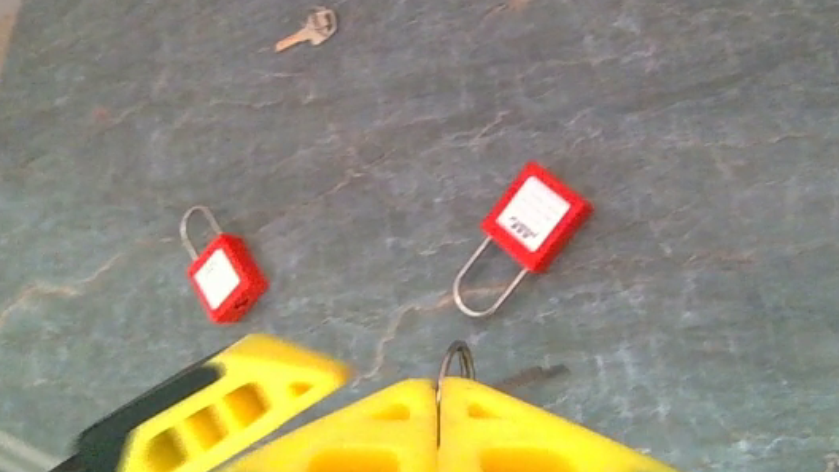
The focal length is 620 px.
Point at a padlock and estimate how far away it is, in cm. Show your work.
Position in the image: (229, 283)
Endpoints: (190, 278), (246, 245)
Size in pixels = sqrt((246 - 190)^2 + (278 - 245)^2) = 65 px
Real size ≈ 4.2 cm
Depth = focal length * real size / size in pixels = 620 * 4.2 / 65 = 40.1 cm
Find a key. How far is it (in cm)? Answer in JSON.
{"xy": [320, 26], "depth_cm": 43.2}
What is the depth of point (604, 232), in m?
0.319
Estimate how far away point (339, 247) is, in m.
0.390
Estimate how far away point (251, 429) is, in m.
0.170
